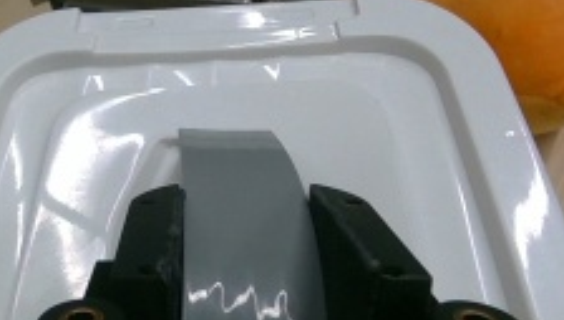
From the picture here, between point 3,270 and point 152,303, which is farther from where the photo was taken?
point 3,270

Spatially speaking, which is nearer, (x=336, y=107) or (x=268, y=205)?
(x=268, y=205)

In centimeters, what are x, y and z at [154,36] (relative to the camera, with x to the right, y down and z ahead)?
(-4.8, -4.6, 20.2)

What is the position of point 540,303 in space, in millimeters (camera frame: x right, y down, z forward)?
(60, 34, 137)

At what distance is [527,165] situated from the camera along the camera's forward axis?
0.18 meters

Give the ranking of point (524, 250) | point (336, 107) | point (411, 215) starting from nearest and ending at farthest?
1. point (524, 250)
2. point (411, 215)
3. point (336, 107)

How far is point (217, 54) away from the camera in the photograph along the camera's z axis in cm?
20.1

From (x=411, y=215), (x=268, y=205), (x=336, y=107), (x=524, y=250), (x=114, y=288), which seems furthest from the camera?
(x=336, y=107)

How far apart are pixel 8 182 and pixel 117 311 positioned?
0.398 ft

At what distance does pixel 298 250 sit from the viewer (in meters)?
0.10

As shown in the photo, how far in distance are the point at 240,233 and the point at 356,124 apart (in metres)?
0.10

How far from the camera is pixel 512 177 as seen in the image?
17.1cm

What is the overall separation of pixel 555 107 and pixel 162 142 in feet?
0.68

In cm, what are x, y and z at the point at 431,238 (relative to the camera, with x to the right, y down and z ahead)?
(4.3, 2.3, 16.6)

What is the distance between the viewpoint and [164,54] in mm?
197

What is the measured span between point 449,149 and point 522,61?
5.07 inches

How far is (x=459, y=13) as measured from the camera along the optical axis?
29.8 centimetres

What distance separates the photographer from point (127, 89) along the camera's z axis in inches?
7.55

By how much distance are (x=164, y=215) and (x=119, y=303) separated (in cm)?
2.1

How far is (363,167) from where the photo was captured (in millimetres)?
179

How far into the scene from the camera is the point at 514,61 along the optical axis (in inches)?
11.34

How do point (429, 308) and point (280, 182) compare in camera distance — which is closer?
point (429, 308)
